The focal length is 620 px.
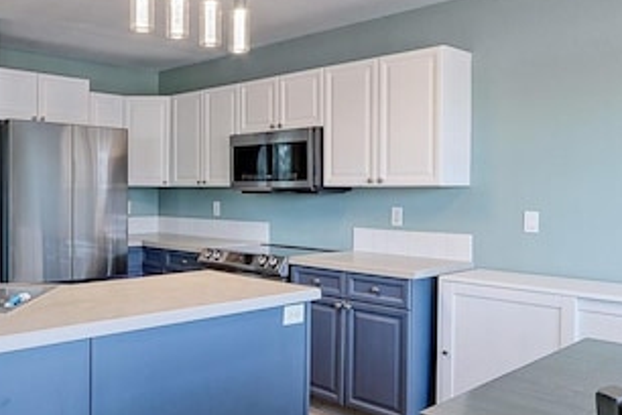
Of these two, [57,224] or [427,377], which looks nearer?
[427,377]

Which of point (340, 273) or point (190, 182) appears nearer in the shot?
point (340, 273)

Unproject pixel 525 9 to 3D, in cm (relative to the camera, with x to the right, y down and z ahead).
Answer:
(111, -105, 354)

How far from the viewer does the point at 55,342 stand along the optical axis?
1578 millimetres

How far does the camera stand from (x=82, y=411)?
1.65m

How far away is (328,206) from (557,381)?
116 inches

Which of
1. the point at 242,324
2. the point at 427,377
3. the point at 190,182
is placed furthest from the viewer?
the point at 190,182

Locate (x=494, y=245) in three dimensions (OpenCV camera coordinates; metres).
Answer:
(0.99, 0.21, 3.68)

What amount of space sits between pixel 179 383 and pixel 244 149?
2653 millimetres

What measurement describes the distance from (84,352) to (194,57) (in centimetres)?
391

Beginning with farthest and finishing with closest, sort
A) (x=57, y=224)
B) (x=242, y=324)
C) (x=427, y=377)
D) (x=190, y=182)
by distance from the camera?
1. (x=190, y=182)
2. (x=57, y=224)
3. (x=427, y=377)
4. (x=242, y=324)

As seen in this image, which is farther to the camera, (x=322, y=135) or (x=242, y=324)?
(x=322, y=135)

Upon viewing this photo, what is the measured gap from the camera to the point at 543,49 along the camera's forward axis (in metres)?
3.49

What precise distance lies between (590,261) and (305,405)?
176cm

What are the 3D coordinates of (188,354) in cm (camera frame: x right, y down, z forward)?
(-39, 47, 193)

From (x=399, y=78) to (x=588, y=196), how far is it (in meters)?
1.14

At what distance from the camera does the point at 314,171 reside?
398 centimetres

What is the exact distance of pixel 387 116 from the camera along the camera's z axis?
3702 millimetres

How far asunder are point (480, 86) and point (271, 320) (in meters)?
2.13

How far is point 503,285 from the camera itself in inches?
126

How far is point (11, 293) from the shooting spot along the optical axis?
7.05 ft

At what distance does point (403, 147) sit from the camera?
3.64 metres

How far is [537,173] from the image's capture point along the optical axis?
11.6ft
